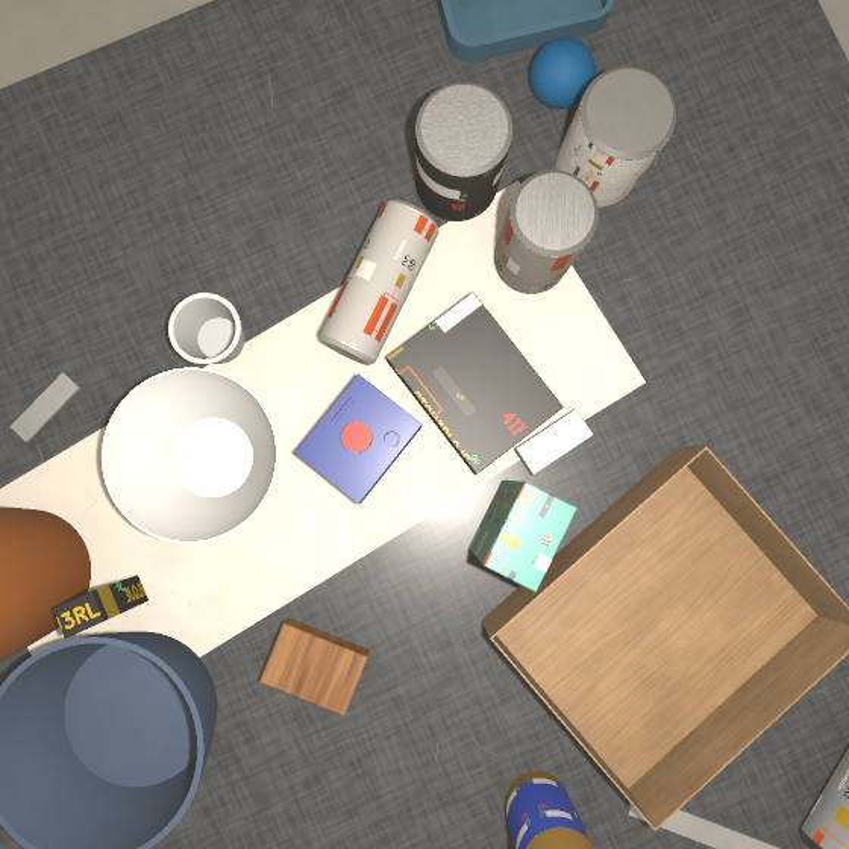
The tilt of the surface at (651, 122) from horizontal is 0 degrees.
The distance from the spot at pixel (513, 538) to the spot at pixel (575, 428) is 0.16 meters.
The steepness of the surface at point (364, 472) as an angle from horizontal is 0 degrees.
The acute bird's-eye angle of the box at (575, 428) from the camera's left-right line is 33 degrees.
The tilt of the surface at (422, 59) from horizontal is 0 degrees.
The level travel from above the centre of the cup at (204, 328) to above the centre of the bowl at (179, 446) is 0.10 meters.
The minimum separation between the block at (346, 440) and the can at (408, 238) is 0.01 meters.
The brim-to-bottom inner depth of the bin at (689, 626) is 0.07 meters.
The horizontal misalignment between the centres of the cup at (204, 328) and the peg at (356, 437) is 0.15 meters.
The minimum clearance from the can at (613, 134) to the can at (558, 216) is 0.03 meters.
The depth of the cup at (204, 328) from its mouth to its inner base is 0.05 meters.
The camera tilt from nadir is 4 degrees.
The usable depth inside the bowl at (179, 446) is 0.07 meters.
